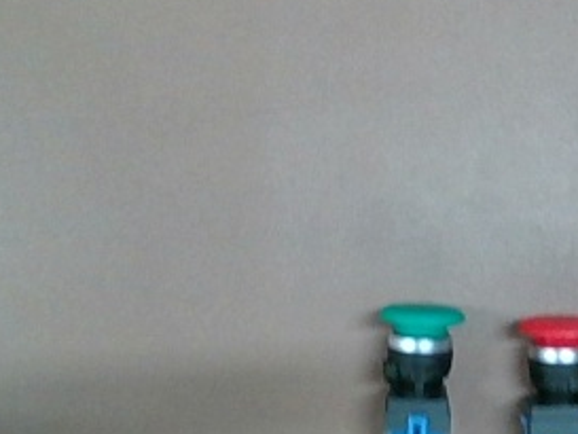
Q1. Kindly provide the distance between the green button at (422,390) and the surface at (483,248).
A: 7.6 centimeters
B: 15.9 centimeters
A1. A

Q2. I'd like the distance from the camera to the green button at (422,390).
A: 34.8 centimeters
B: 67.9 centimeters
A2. A

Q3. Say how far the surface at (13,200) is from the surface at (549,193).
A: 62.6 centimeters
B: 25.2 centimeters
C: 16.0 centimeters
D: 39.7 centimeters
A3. B

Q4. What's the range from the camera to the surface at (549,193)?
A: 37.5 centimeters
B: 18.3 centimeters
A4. A

